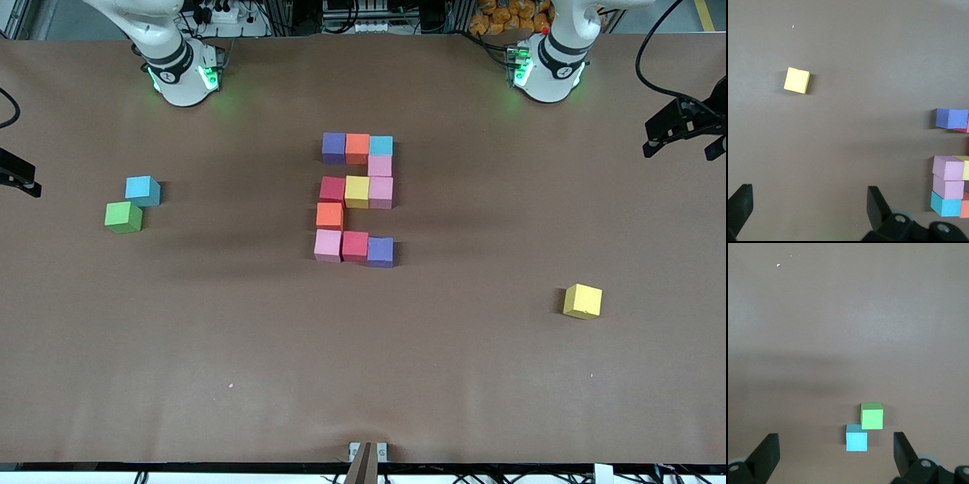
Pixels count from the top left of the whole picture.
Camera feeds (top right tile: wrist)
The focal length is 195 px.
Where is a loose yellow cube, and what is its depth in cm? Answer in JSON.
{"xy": [797, 80], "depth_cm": 54.9}
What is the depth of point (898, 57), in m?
0.606
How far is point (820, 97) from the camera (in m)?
0.615
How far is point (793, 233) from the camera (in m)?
0.670
